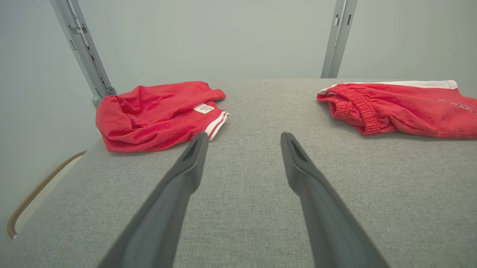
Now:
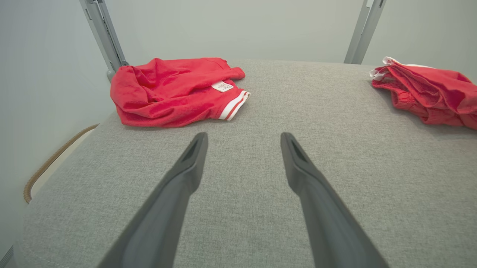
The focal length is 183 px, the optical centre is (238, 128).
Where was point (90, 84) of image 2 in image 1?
[76, 112]
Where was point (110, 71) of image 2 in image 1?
[96, 97]
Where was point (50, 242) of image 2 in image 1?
out of view
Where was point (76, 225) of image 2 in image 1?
[65, 253]
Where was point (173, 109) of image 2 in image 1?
[156, 134]
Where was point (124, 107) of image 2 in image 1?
[109, 135]
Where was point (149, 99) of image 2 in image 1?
[134, 126]
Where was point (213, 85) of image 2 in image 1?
[195, 108]
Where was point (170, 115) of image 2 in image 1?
[154, 140]
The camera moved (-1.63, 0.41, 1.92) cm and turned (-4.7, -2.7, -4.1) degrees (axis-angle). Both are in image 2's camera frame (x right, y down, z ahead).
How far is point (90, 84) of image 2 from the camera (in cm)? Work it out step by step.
Match in image 1: (76, 112)
Lens distortion: too large to triangulate
Depth ≈ 62.7 cm
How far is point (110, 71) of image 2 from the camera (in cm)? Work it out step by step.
Match in image 1: (96, 97)
Lens distortion: small
Without the rotation = (96, 97) rotated by (4.7, 2.7, 4.1) degrees = (110, 73)
Disparity in y = 73 - 71 = 2 px, too small to triangulate
Depth ≈ 71.2 cm
